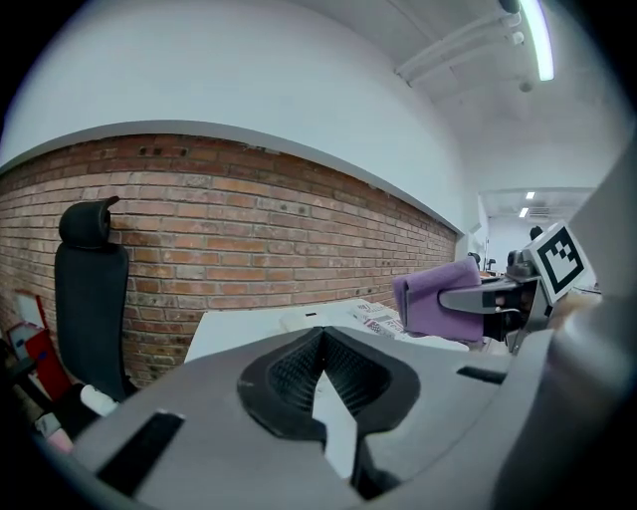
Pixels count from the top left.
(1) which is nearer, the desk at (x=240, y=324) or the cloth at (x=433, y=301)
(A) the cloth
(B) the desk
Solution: (A) the cloth
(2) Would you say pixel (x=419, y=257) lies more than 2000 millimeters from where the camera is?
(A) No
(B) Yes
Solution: (A) No
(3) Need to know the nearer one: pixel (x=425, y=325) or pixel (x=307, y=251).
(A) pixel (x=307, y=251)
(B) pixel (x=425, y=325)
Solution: (B) pixel (x=425, y=325)
